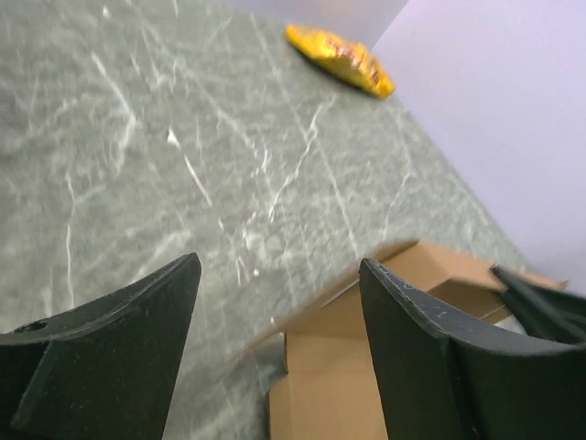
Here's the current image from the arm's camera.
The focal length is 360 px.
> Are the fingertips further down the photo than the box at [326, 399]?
no
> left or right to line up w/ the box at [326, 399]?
right
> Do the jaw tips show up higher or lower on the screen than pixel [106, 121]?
lower
